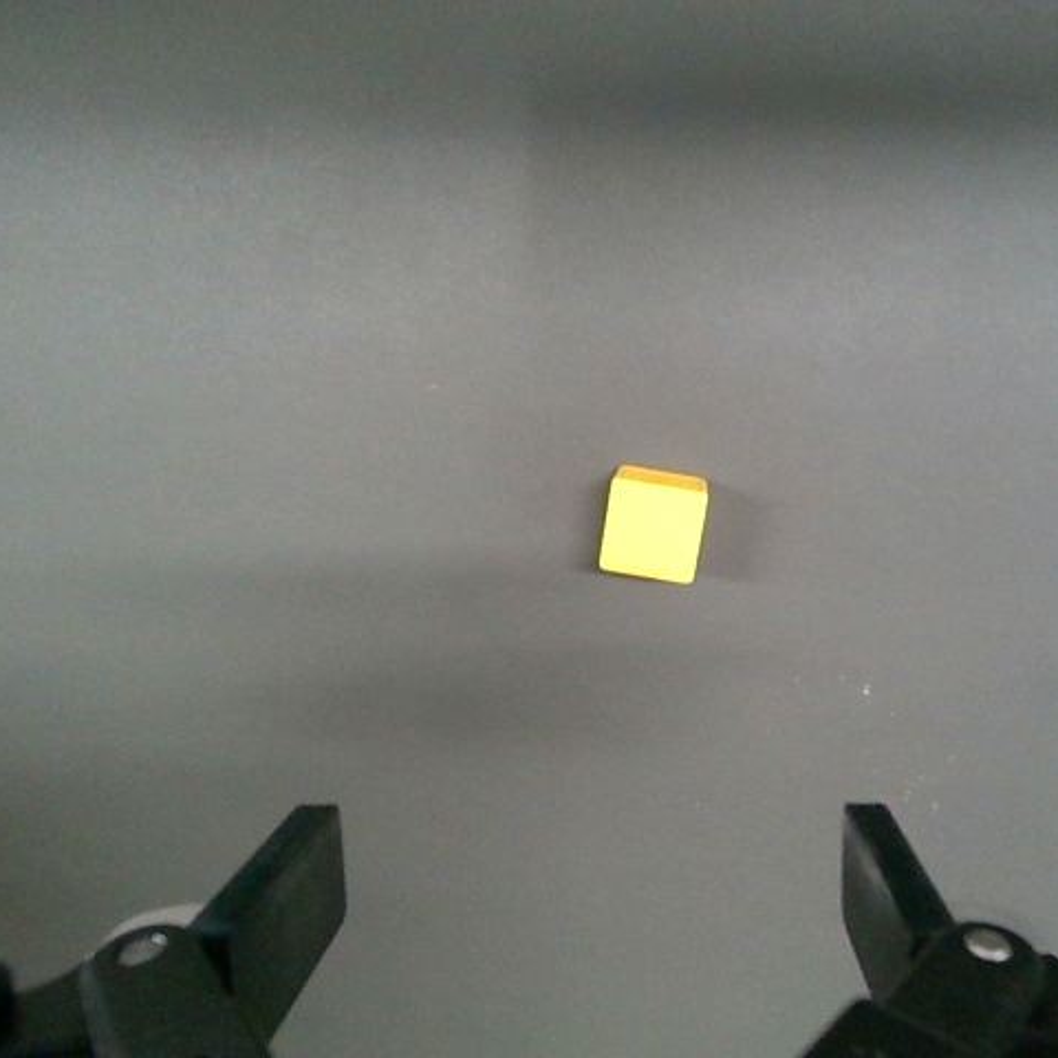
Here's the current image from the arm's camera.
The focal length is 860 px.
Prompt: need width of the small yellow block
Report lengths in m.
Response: around 0.049 meters

